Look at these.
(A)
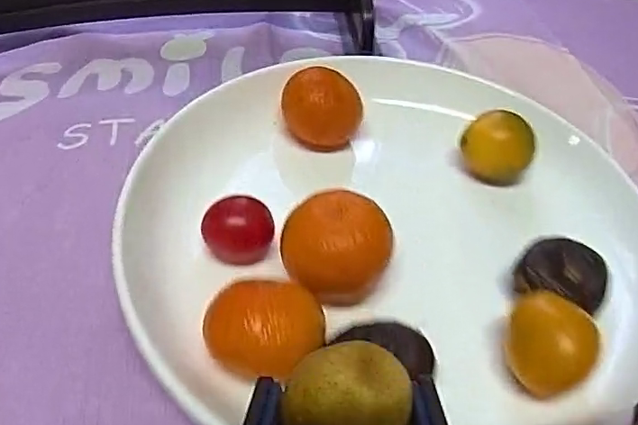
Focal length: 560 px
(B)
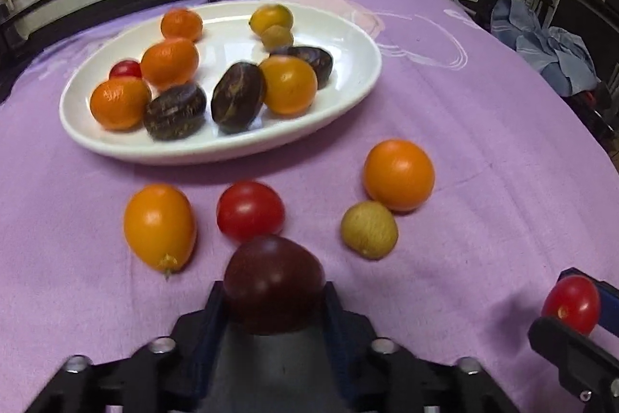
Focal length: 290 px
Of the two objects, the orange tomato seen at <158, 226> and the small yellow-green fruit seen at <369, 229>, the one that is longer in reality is the orange tomato.
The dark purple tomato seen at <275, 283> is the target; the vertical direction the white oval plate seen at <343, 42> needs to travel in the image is down.
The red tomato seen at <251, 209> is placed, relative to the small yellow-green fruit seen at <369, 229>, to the left in this shot.
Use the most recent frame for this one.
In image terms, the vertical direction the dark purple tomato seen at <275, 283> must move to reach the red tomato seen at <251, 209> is up.
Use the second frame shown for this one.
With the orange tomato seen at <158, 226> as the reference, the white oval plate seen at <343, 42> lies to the right in the picture.
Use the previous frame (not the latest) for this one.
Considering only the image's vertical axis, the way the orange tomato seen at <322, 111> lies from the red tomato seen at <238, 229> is up.
